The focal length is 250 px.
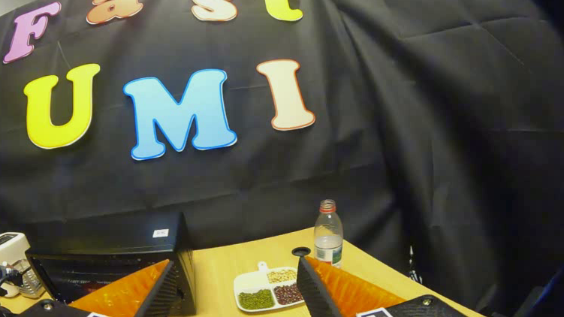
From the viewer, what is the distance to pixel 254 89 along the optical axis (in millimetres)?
749

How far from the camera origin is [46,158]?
1.627 feet

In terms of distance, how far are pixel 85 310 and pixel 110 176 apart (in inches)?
26.81

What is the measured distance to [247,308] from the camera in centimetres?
37.1

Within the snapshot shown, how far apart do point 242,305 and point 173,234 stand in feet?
0.686

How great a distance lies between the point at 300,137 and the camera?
0.795 m

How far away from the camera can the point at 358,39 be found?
84.9cm

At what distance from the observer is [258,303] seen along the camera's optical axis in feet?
1.271

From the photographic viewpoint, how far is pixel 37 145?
0.479 meters

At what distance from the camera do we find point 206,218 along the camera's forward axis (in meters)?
0.682

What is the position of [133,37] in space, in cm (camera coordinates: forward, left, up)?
(60.2, 47.3, 47.8)

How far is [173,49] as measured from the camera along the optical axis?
2.150ft

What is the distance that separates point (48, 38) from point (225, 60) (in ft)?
2.382

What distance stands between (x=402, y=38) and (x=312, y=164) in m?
0.636

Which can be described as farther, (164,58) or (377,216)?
(377,216)

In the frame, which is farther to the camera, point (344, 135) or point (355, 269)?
point (344, 135)

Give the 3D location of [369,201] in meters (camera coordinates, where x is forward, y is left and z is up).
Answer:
(0.876, -0.345, -0.182)

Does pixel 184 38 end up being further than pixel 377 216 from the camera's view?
No

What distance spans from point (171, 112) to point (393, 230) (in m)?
0.937

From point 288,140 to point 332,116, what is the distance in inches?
7.98

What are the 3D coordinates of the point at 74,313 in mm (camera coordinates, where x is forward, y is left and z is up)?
(46, 73, -68)
